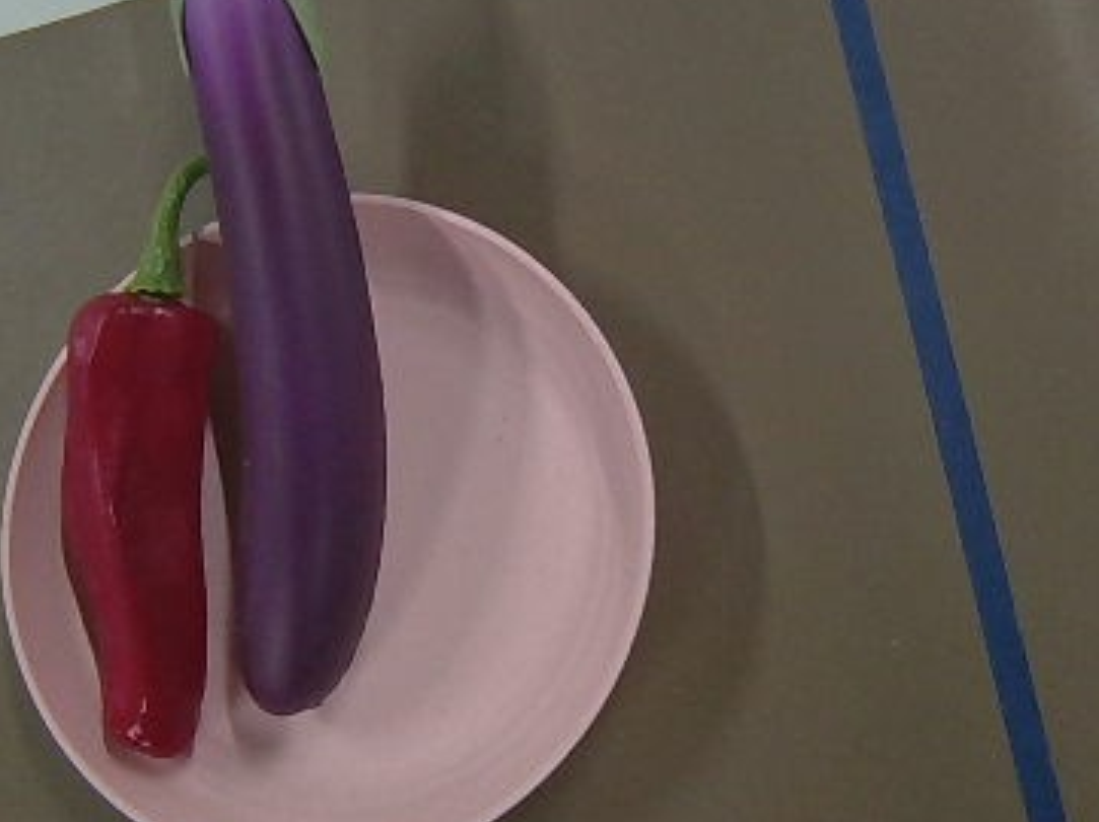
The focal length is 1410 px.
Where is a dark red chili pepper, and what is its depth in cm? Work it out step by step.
Position in the image: (141, 342)
Opposite edges: (127, 743), (145, 253)
Apparent span = sqrt((145 - 127)**2 + (743 - 253)**2) = 490 px
True span ~ 14.5 cm
Distance = focal length * true span / apparent span = 1410 * 14.5 / 490 = 41.7 cm
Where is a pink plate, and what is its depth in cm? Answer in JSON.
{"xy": [519, 464], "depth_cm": 42.6}
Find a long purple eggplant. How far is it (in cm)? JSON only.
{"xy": [308, 509], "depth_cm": 39.0}
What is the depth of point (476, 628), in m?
0.423
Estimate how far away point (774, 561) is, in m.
0.411
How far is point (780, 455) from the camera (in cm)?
41.5
